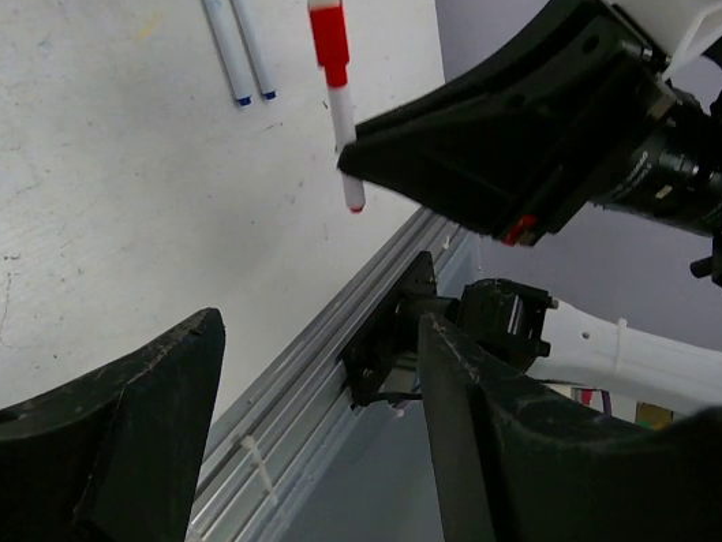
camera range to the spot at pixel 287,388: 41.9 cm
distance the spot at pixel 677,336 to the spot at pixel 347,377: 50.2 cm
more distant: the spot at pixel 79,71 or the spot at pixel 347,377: The spot at pixel 347,377
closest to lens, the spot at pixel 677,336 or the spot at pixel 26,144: The spot at pixel 26,144
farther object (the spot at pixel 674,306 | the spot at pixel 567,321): The spot at pixel 674,306
